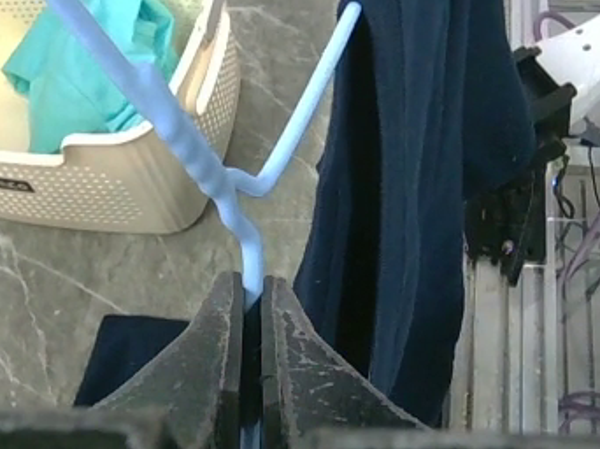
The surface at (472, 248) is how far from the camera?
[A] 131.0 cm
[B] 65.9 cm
B
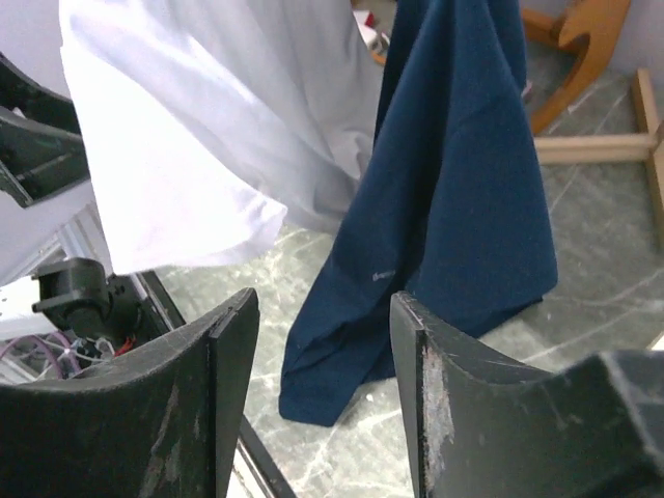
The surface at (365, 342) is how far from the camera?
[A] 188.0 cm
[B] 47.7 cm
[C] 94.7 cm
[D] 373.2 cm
B
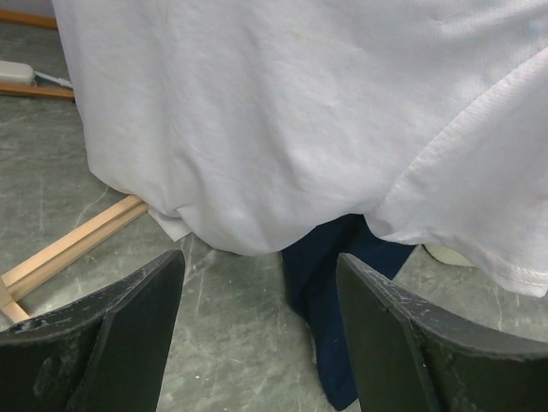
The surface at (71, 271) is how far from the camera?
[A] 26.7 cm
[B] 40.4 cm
B
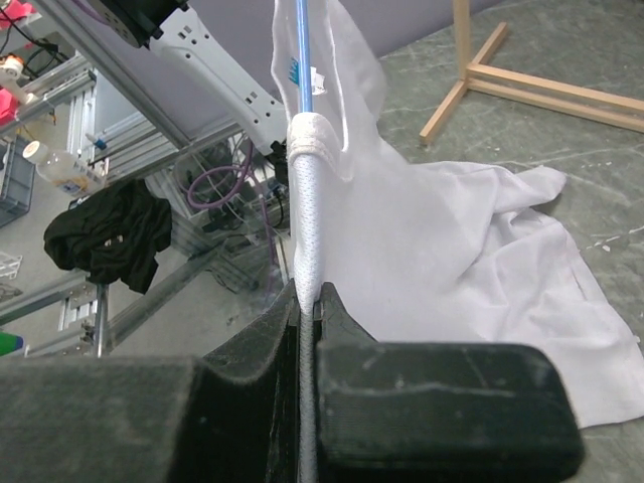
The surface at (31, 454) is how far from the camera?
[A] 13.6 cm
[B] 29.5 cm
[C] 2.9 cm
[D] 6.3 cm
C
